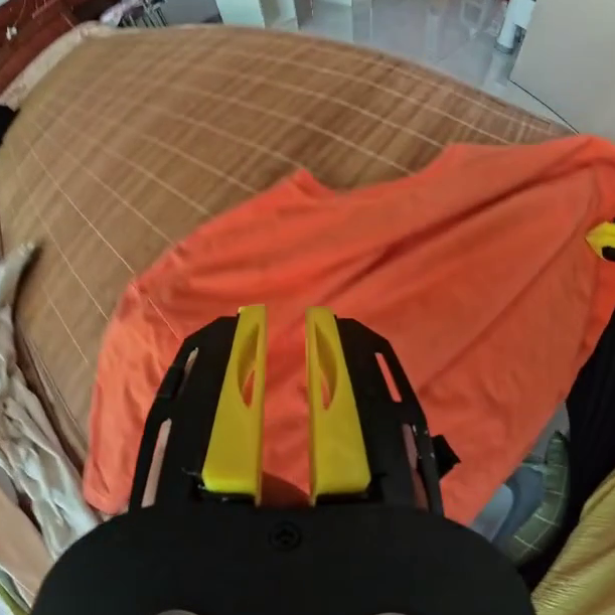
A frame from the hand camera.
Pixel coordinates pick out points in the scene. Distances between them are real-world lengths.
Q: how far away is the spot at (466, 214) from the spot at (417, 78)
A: Approximately 35.6 centimetres
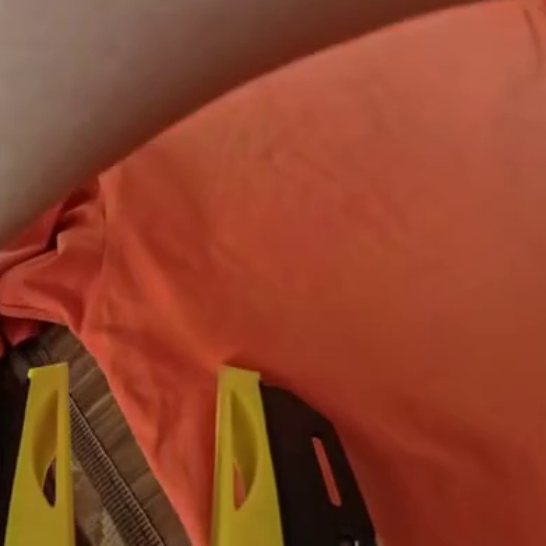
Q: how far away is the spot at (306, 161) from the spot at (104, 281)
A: Approximately 18.7 centimetres
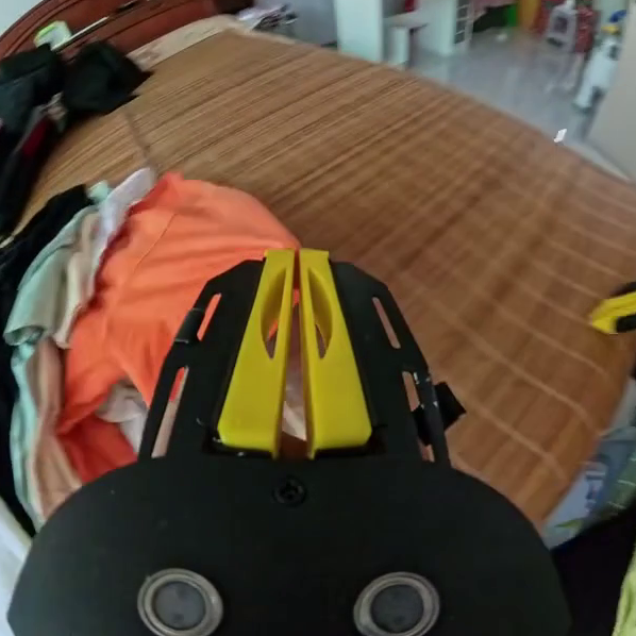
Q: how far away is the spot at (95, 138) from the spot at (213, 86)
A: Approximately 58.1 centimetres
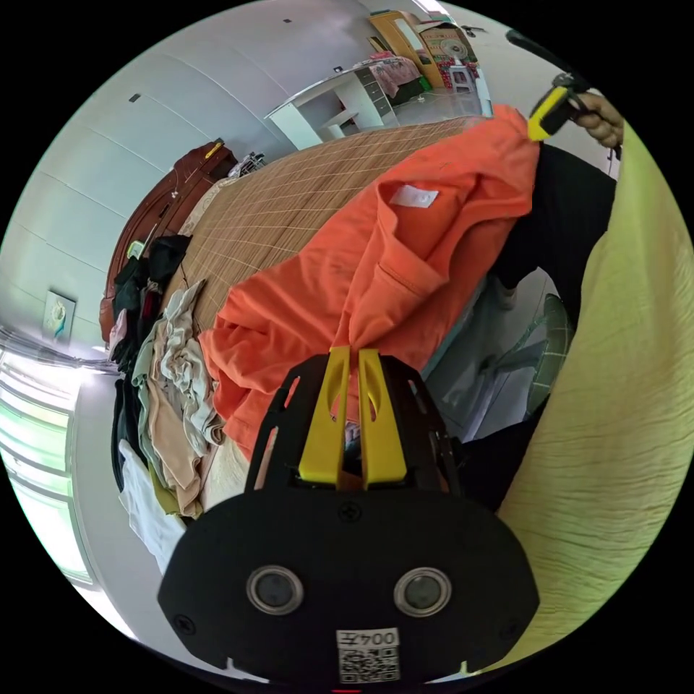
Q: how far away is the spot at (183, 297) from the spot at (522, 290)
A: Approximately 151.0 centimetres
